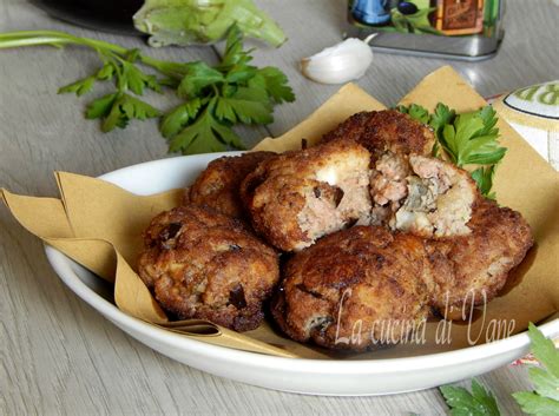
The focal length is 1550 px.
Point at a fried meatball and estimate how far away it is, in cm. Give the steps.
Pixel: (355, 290)
Edge pixels: (273, 311), (429, 269)
Span in pixels = √((429 - 273)² + (311 - 269)²) = 162 px
Physical span ≈ 6.1 cm
Depth = focal length · physical span / span in pixels = 1550 · 6.1 / 162 = 58.4 cm
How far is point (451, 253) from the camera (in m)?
0.61
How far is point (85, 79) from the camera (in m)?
0.91
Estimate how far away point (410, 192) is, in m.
0.61
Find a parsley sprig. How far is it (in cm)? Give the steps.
Pixel: (465, 139)
Edge pixels: (412, 104), (495, 166)
Span in pixels = √((495 - 412)² + (166 - 104)²) = 104 px
Physical span ≈ 4.6 cm
Depth = focal length · physical span / span in pixels = 1550 · 4.6 / 104 = 68.6 cm
